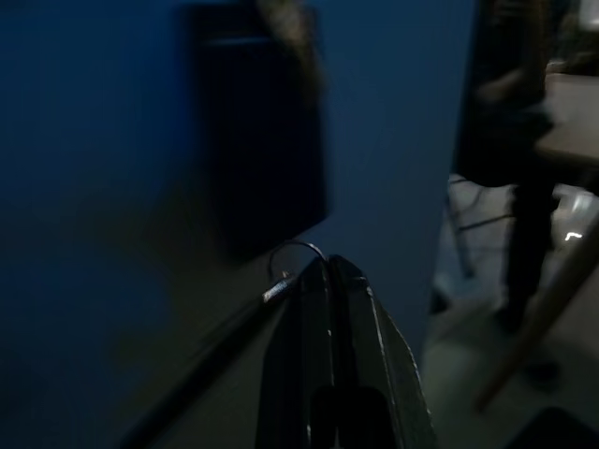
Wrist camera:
<question>How far is pixel column 326, row 372 from where the picture was taken? Spell it out.</question>
<answer>Seven centimetres</answer>
<question>How far is pixel column 270, row 370 from where the picture was taken? Spell it out.</question>
<answer>Seven centimetres</answer>
<question>How far is pixel column 310, row 368 from where the picture was taken? Spell it out.</question>
<answer>Seven centimetres</answer>
<question>How far is pixel column 370, row 288 from where the picture was taken? Spell it out.</question>
<answer>Nine centimetres</answer>
